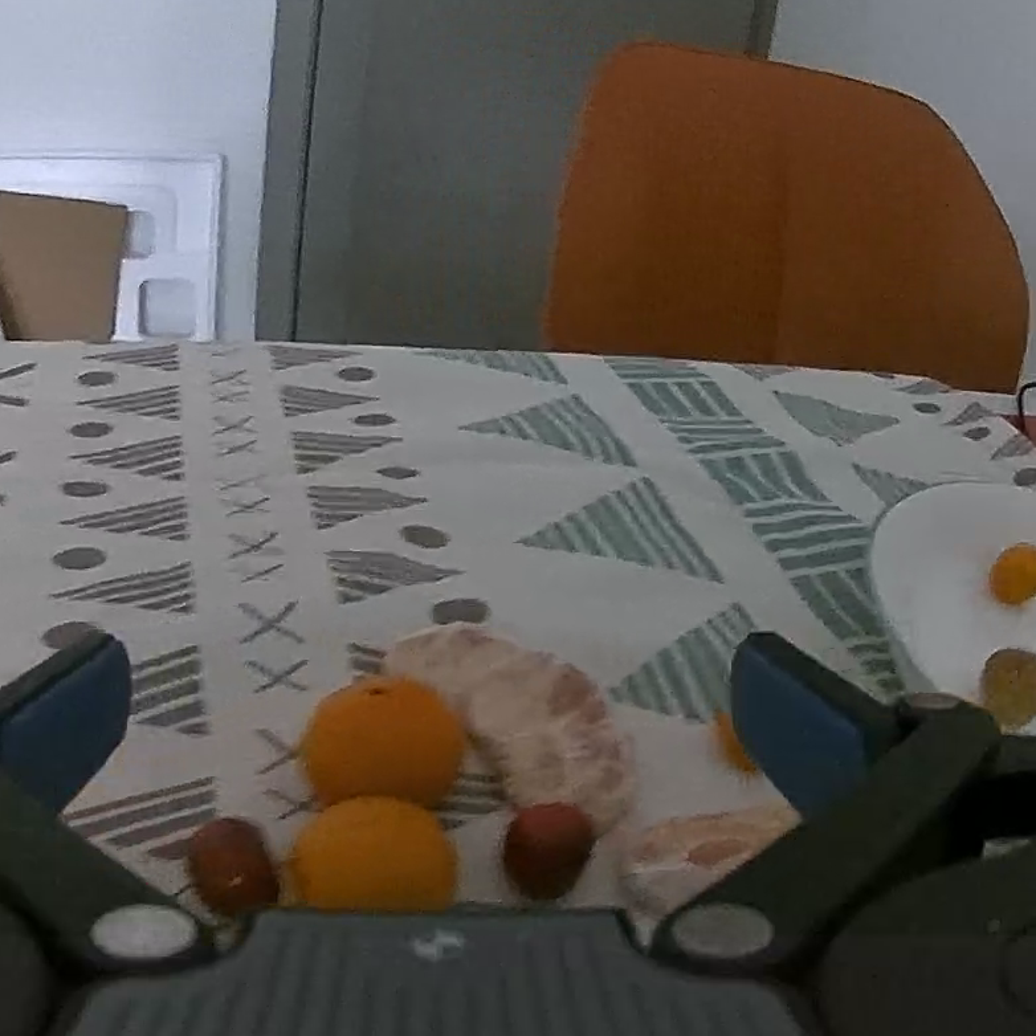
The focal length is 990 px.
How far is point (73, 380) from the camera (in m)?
0.451
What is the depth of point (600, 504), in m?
0.404
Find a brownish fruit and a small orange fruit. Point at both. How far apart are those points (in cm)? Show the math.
Brownish fruit: at (551, 837), depth ≈ 23.1 cm
Small orange fruit: at (382, 737), depth ≈ 24.3 cm
Offset in the image plane ≈ 4.9 cm
Depth offset = 24.3 − 23.1 = 1.2 cm
Straight-line distance = √(offset in the image plane² + depth offset²) = √(4.9² + 1.2²) = 5.0 cm
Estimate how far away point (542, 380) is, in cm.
51.0
